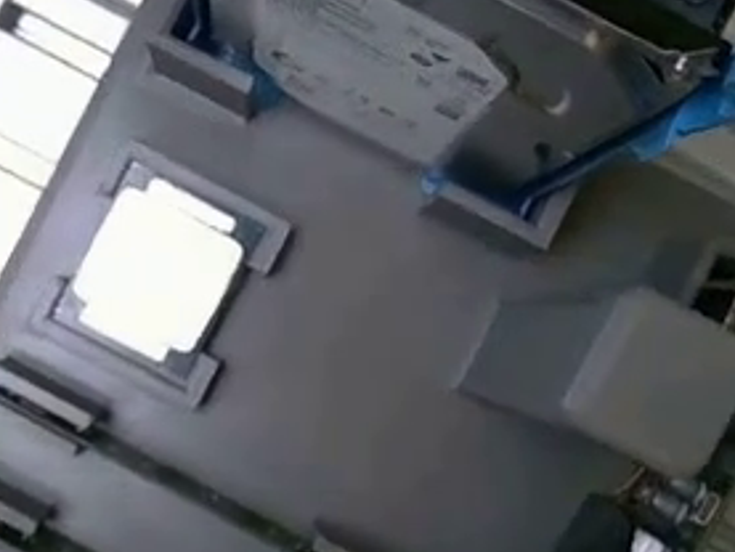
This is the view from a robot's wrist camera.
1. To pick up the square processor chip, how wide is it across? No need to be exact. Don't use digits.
forty-two millimetres
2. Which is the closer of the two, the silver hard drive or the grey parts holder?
the silver hard drive
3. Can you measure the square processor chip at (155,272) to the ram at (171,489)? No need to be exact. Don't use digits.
sixty-six millimetres
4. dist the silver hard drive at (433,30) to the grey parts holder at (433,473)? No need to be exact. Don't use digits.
one hundred fifty-eight millimetres
